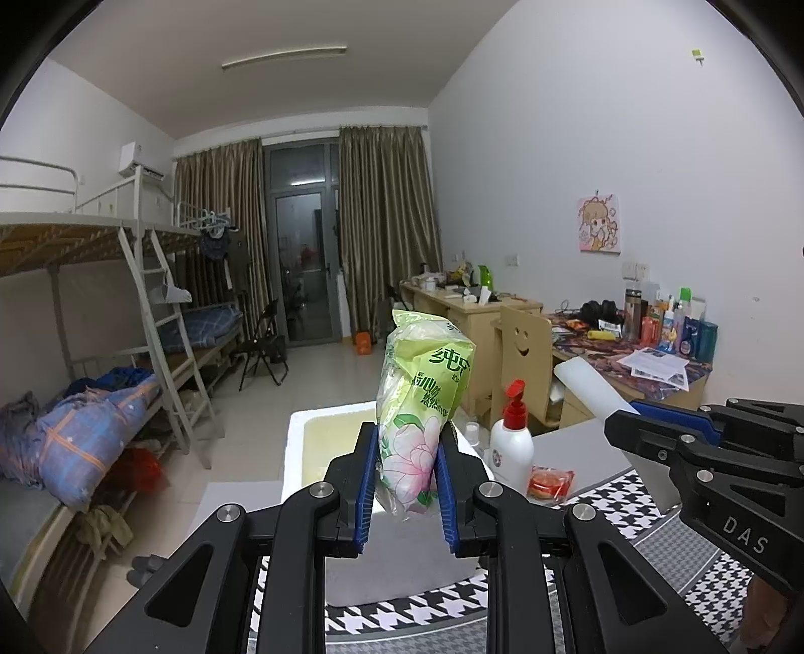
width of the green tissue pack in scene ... 26 millimetres
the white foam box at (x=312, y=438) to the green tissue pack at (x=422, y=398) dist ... 263 millimetres
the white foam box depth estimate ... 330 millimetres
